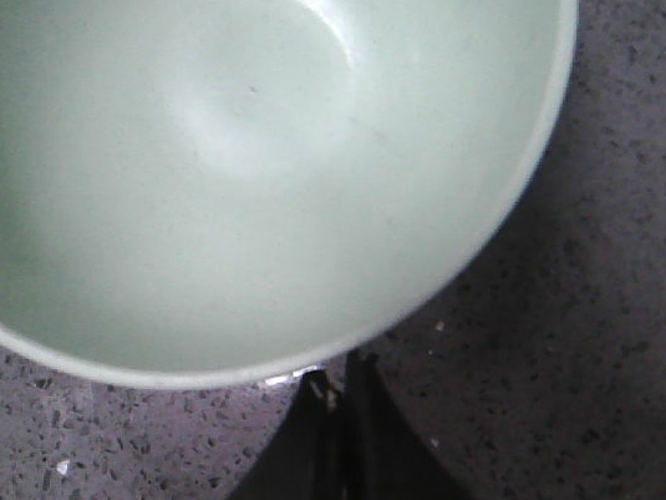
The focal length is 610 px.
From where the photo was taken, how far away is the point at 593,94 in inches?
6.19

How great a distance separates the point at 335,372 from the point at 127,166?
0.234ft

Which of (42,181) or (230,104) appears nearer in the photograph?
(42,181)

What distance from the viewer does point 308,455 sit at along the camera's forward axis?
0.083 meters

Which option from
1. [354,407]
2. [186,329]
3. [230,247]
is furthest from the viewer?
[230,247]

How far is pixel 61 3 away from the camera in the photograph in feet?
0.453

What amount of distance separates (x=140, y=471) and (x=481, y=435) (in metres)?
0.087

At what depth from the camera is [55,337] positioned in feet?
0.347

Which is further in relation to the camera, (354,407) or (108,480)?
(108,480)

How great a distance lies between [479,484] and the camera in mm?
152

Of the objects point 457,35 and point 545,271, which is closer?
point 457,35

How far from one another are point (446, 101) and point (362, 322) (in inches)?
2.14

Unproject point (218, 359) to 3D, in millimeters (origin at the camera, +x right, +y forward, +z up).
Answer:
(-20, 106, -19)

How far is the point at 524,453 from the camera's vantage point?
0.498 feet

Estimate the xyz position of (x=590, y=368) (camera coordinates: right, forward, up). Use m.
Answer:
(0.063, 0.152, -0.029)

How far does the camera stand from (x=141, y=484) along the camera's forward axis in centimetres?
15.7

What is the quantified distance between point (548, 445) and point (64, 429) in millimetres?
123

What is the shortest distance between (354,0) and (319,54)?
15mm

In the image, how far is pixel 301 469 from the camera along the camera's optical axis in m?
0.079

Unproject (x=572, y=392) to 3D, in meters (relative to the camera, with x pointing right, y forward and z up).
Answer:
(0.059, 0.152, -0.035)

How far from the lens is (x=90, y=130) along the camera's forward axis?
143 millimetres

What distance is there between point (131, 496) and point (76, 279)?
0.221 ft

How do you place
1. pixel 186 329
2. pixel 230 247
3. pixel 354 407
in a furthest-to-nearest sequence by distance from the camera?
1. pixel 230 247
2. pixel 186 329
3. pixel 354 407
